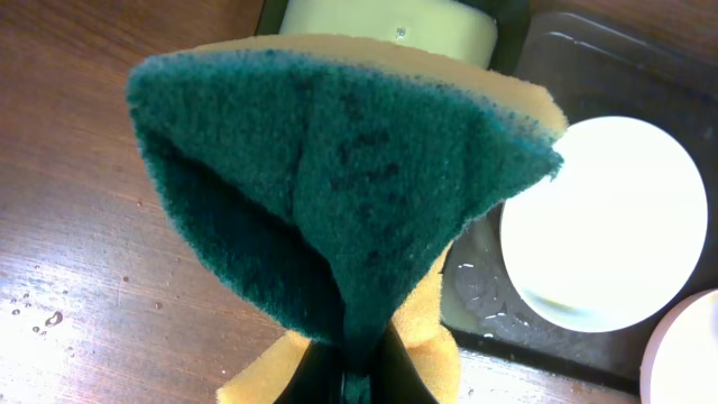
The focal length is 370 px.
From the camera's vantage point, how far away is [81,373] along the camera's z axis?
306 mm

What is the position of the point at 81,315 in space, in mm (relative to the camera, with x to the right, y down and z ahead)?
(-233, 94, 301)

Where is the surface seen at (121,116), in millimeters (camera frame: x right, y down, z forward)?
(-191, -70, 290)

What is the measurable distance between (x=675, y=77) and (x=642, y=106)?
1.53 inches

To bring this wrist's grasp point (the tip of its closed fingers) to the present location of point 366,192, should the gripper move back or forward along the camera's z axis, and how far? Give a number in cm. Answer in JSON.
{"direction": "back", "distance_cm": 3.3}

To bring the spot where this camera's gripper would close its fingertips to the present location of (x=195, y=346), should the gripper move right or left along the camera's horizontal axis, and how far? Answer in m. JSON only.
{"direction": "left", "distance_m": 0.141}

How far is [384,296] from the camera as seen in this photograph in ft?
0.23

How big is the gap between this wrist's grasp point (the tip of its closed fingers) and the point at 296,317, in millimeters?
27

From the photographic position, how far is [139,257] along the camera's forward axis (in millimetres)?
301

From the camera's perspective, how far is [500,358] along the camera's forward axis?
331 mm

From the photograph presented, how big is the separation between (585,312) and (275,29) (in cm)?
37.1

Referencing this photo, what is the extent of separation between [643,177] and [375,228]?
37.0 cm

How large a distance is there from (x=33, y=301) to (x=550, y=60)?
48.2cm

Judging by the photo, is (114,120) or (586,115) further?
(586,115)

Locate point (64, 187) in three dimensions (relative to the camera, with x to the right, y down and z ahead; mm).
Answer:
(-238, -12, 291)

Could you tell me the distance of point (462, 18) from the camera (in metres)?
0.30

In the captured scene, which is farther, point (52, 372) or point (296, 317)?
point (52, 372)

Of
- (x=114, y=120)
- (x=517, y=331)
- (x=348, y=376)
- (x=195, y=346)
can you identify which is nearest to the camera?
(x=348, y=376)

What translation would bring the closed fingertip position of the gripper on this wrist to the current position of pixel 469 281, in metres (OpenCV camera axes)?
(0.100, 0.037, 0.233)

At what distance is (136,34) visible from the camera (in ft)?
0.94

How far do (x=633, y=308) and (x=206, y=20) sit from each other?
457mm

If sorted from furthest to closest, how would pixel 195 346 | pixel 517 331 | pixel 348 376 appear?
pixel 517 331
pixel 195 346
pixel 348 376

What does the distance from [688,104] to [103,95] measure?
50.8 centimetres

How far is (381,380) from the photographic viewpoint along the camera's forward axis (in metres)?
0.06

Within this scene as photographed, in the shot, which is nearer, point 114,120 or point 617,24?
point 114,120

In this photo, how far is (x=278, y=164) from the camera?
64 millimetres

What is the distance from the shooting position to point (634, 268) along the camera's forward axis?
341 millimetres
